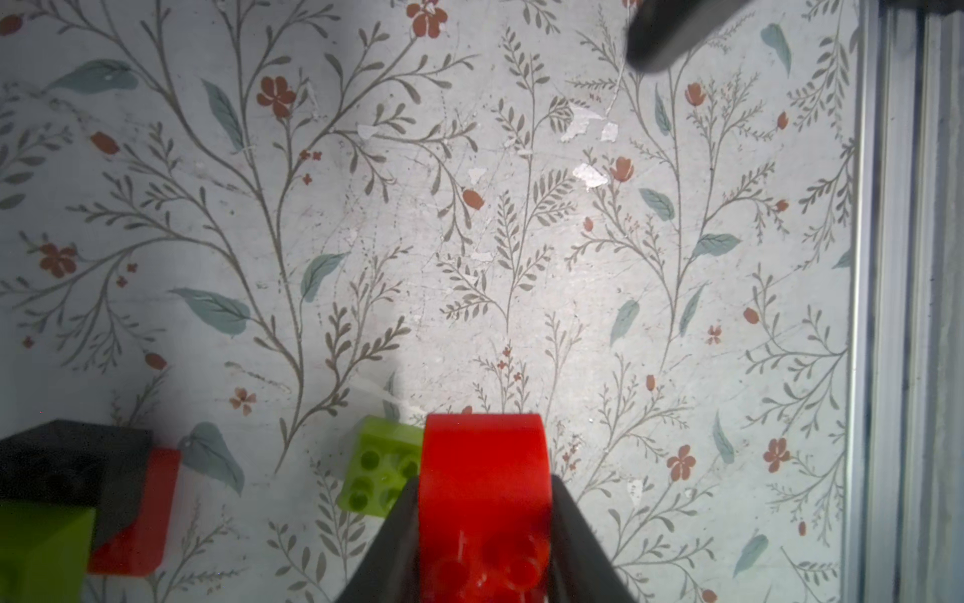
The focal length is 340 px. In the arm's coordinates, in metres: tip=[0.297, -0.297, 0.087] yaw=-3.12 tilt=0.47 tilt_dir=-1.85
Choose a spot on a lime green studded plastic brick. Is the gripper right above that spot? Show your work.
Lime green studded plastic brick: pixel (386, 461)
Going straight down, the gripper lands at: (481, 491)
Offset right in the picture ≈ -0.032 m
Offset up in the picture ≈ -0.013 m (as if seen from straight overhead; perspective puts the point's pixel above the landing spot)
Picture right, in the arm's axes = (cos(yaw), sin(yaw)) = (cos(-3.12), sin(-3.12)) = (-1.000, -0.022)
Picture up, in the arm's axes = (-sin(yaw), cos(yaw)) = (0.022, -1.000)
Move = offset right × picture right + offset up × picture up = -0.032 × (-1.000, -0.022) + (-0.013) × (0.022, -1.000) = (0.032, 0.014) m
New position = tip + move = (0.297, -0.297) + (0.032, 0.014) = (0.329, -0.283) m
Distance to move = √(0.032² + 0.014²) = 0.035 m
Lined up (within 0.02 m)? 0.035 ≥ 0.02, so no
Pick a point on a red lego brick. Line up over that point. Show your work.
Red lego brick: pixel (132, 556)
Going straight down, the gripper lands at: (481, 491)
Offset right in the picture ≈ -0.126 m
Offset up in the picture ≈ -0.040 m
Picture right, in the arm's axes = (cos(yaw), sin(yaw)) = (cos(-3.12), sin(-3.12)) = (-1.000, -0.022)
Picture up, in the arm's axes = (-sin(yaw), cos(yaw)) = (0.022, -1.000)
Move = offset right × picture right + offset up × picture up = -0.126 × (-1.000, -0.022) + (-0.040) × (0.022, -1.000) = (0.125, 0.043) m
New position = tip + move = (0.297, -0.297) + (0.125, 0.043) = (0.422, -0.254) m
Distance to move = √(0.125² + 0.043²) = 0.132 m
Lined up before moving (within 0.02 m)? 0.132 ≥ 0.02, so no
